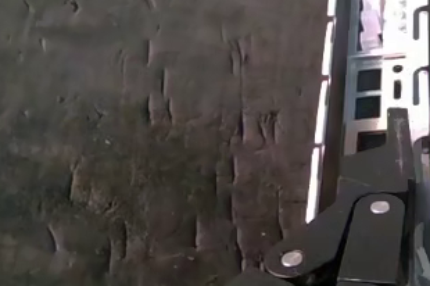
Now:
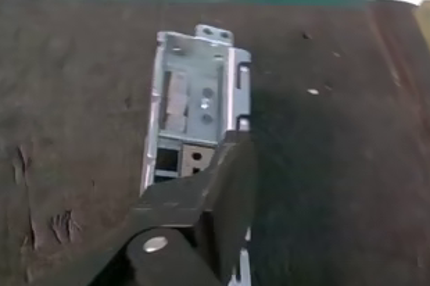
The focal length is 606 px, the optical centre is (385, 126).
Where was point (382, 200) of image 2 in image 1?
out of view
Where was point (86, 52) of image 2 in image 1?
out of view
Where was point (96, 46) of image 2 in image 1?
out of view
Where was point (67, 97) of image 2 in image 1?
[286, 7]
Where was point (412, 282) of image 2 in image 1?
out of view
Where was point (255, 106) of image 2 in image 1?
out of view
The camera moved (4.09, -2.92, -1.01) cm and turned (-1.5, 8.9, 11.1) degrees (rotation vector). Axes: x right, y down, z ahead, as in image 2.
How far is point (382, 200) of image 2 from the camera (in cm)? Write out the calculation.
In image 1: out of view, so can't triangulate
Depth by eye ≈ 27.0 cm
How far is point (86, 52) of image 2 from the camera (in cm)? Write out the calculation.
In image 1: out of view, so can't triangulate
Depth by eye ≈ 24.9 cm
